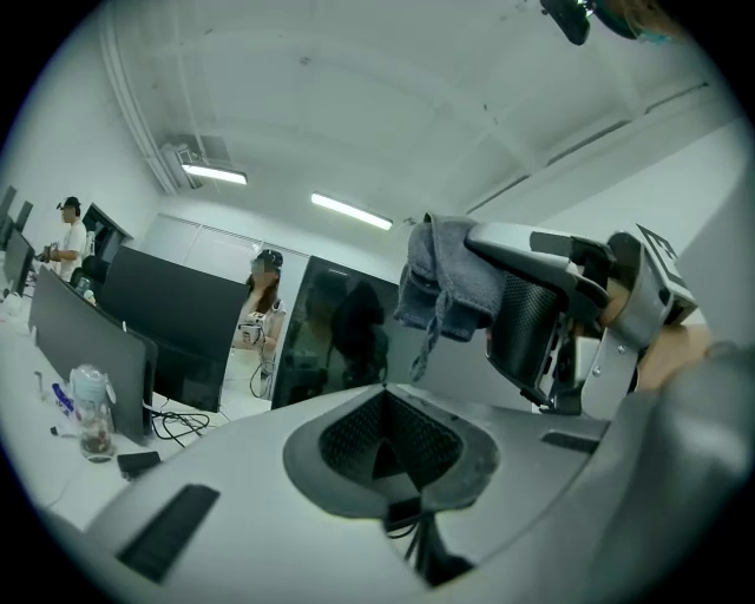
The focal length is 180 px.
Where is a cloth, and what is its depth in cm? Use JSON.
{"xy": [454, 277], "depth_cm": 11.5}
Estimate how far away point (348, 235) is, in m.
3.110
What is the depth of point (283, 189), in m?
2.764
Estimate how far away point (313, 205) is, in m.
2.941
